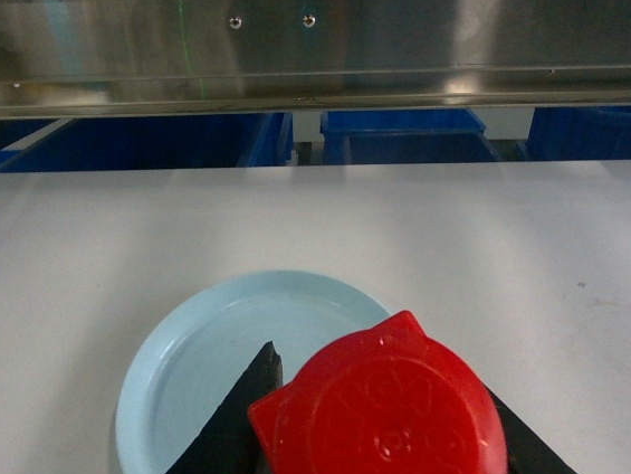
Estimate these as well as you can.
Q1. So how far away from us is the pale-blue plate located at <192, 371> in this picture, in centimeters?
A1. 28.7 cm

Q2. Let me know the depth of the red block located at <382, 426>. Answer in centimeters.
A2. 6.1 cm

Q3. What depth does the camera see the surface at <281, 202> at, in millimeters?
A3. 435 mm

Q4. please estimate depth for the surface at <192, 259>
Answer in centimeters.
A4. 37.6 cm

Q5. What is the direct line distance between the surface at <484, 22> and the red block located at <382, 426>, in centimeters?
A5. 36.8 cm

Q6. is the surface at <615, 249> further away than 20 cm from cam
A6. Yes

